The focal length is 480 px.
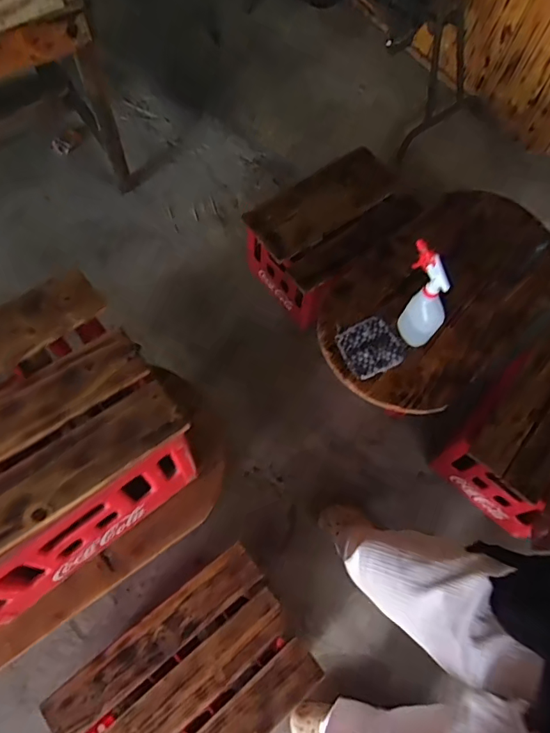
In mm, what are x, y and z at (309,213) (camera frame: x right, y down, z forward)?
(91, -407, 1271)

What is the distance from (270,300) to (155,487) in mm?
922

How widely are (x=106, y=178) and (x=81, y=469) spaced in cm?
128.3

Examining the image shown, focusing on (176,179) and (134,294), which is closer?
(134,294)

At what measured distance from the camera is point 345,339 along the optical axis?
41.73 inches

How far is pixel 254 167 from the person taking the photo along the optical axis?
5.673ft

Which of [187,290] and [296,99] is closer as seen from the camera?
[187,290]

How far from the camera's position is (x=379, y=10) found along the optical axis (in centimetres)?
196.2

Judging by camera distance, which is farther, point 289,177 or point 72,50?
point 289,177

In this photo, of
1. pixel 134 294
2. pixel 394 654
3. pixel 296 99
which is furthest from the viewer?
pixel 296 99

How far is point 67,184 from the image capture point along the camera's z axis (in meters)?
1.57

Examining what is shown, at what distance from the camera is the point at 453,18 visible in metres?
1.81

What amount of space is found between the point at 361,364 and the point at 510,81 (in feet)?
5.16

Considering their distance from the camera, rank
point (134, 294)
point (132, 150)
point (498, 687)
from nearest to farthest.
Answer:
point (498, 687), point (134, 294), point (132, 150)

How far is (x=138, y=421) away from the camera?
0.67 metres

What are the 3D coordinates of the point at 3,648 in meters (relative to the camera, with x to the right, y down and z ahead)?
(-0.437, 0.455, 0.768)

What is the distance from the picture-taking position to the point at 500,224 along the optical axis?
1248 mm

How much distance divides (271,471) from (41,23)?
1.20 m

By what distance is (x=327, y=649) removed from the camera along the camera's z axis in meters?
1.12

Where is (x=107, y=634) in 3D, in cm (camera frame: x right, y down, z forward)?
(-39.7, 63.4, 112.7)

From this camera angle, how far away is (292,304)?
1.46m

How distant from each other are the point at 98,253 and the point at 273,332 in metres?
0.60

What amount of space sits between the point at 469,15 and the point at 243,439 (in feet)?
5.91
